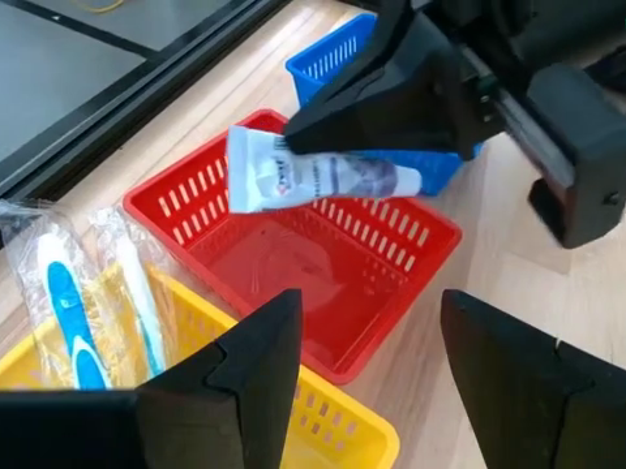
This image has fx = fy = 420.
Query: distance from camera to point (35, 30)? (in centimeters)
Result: Approximately 198.3 cm
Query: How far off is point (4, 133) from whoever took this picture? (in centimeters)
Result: Approximately 157.9 cm
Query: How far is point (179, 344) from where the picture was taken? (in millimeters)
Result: Approximately 201 mm
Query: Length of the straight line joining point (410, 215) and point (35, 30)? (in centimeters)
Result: Approximately 236.4 cm
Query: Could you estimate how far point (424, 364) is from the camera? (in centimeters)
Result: Approximately 24.3 cm
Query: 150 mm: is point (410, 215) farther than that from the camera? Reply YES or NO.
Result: YES
